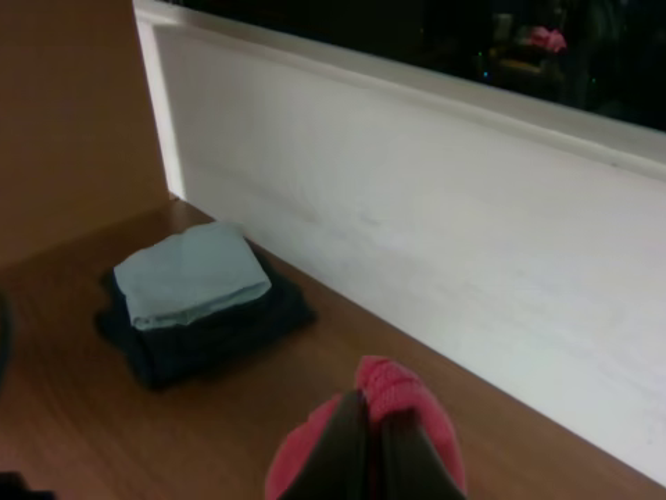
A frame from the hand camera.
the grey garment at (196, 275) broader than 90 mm yes
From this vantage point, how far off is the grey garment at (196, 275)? 69.2 cm
